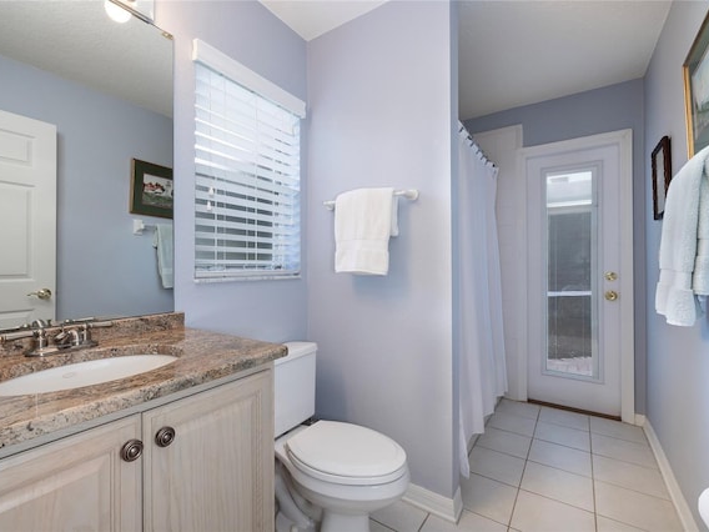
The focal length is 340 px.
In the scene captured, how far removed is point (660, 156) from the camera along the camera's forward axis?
1870 mm

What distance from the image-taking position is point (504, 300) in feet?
9.51

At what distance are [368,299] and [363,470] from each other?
80 cm

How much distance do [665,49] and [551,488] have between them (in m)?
2.36

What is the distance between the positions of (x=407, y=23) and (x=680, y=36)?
4.07 feet

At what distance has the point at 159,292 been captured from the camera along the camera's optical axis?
130 centimetres

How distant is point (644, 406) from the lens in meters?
2.45

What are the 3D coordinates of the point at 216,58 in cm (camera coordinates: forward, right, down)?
(146, -61, -91)

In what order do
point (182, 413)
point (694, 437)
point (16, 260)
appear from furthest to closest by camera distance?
point (694, 437), point (16, 260), point (182, 413)

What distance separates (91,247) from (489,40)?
7.51 feet

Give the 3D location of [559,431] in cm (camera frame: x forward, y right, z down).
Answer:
(236, 139, 113)

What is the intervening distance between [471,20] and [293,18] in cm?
95

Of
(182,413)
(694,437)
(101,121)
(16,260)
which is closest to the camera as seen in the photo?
(182,413)

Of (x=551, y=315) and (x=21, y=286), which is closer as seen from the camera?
(x=21, y=286)

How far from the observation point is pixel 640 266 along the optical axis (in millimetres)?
2451

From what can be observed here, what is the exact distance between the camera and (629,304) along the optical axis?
98.4 inches

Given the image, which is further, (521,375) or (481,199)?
(521,375)

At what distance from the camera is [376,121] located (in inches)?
68.2

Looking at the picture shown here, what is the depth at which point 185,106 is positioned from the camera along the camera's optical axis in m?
1.38

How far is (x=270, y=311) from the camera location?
175 centimetres

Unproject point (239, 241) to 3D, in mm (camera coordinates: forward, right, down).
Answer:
(1621, -561, -117)

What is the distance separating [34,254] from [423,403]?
5.19ft

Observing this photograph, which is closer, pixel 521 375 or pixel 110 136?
pixel 110 136
